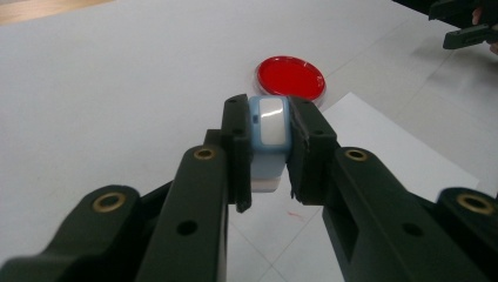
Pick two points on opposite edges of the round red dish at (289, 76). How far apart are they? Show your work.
Real size ≈ 7.6 cm
Edges: (257, 72), (324, 81)
Size in pixels = √((324 - 257)² + (81 - 72)²) = 68 px
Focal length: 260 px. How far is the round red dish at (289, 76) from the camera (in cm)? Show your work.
Depth = focal length × real size / size in pixels = 260 × 7.6 / 68 = 29.1 cm
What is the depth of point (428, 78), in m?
0.345
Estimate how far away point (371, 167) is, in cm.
7.2
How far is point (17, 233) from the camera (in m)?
0.161
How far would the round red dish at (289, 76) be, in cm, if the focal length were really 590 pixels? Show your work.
Depth = focal length × real size / size in pixels = 590 × 7.6 / 68 = 65.9 cm
